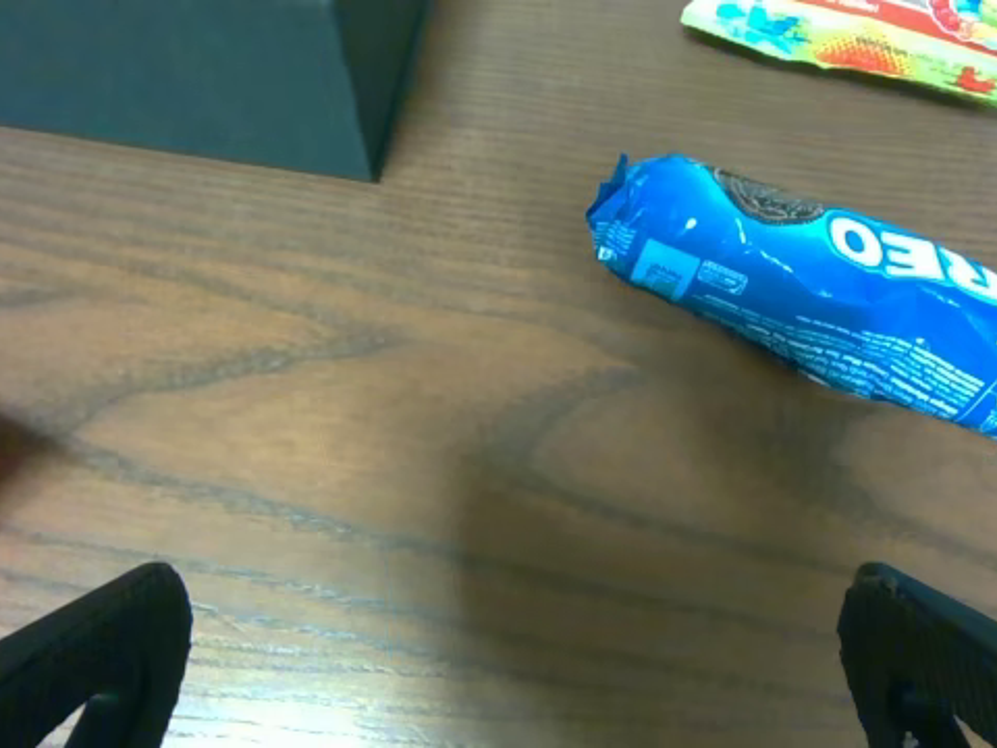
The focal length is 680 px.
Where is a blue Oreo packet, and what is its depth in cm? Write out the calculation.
Location: (883, 312)
Edge pixels: (865, 396), (918, 236)
Size in the image = sqrt((918 - 865)**2 + (396 - 236)**2) = 169 px
Physical size ~ 5.0 cm
Depth = focal length * physical size / size in the image = 680 * 5.0 / 169 = 20.1 cm
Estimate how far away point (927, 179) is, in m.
0.256
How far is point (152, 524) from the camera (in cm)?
19.7
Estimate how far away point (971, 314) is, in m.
0.188
